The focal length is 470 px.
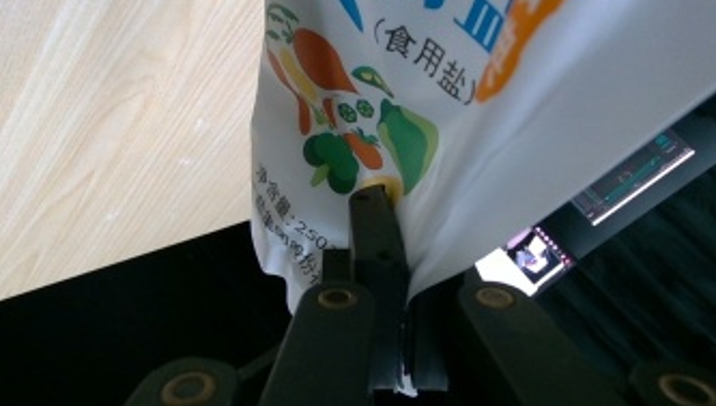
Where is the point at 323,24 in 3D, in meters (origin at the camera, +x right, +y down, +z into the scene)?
(-0.007, -0.037, 0.097)

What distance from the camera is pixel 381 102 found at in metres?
0.094

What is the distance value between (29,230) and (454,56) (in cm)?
32.6

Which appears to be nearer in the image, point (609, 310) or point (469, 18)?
point (469, 18)

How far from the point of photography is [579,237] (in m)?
2.220

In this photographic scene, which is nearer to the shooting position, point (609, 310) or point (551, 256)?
point (551, 256)

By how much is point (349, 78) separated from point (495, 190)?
0.138 feet

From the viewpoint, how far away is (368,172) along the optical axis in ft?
0.360

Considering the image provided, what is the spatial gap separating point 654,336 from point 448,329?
3.125 meters

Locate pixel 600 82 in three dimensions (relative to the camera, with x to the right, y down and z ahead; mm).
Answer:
(31, -15, 59)

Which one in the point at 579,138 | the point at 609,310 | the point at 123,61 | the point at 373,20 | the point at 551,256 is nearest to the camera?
the point at 579,138

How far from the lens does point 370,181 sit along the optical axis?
111mm

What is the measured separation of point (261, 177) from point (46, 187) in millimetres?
209

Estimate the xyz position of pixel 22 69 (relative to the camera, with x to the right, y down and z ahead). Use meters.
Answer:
(-0.151, -0.060, 0.204)

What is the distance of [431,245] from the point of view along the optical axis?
81mm

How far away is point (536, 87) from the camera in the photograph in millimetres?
64

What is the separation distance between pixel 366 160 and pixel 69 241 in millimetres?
329

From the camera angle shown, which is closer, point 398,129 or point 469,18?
point 469,18

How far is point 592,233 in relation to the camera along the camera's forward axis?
2.195m

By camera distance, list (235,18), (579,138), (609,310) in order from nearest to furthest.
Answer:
1. (579,138)
2. (235,18)
3. (609,310)

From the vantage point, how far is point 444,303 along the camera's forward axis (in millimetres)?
81

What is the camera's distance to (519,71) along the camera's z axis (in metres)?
0.064
